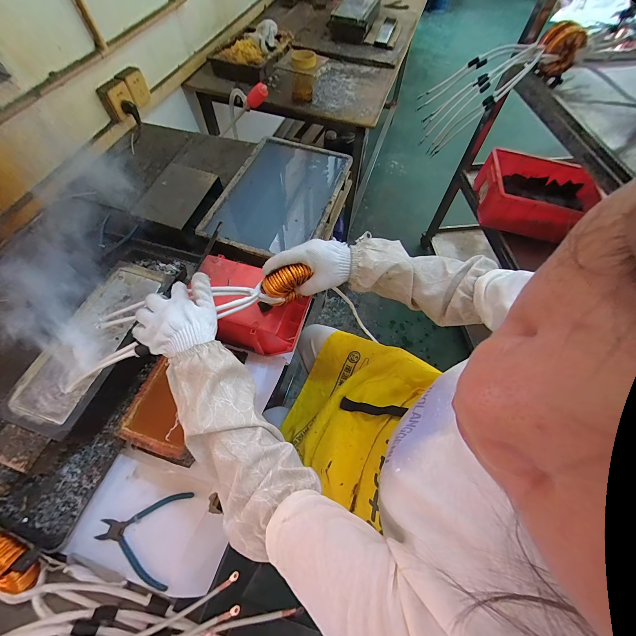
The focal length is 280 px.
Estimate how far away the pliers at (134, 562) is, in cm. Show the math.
Edge pixels: (190, 492), (161, 592)
True size across the view ≈ 16.9 cm
Apparent size = √((190 - 161)² + (592 - 492)²) = 104 px
Distance = focal length · true size / apparent size = 280 · 16.9 / 104 = 45.5 cm
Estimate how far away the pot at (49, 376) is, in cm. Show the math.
Edge pixels: (145, 267), (25, 428)
True size across the view ≈ 40.6 cm
Apparent size = √((145 - 25)² + (428 - 267)²) = 201 px
Distance = focal length · true size / apparent size = 280 · 40.6 / 201 = 56.6 cm
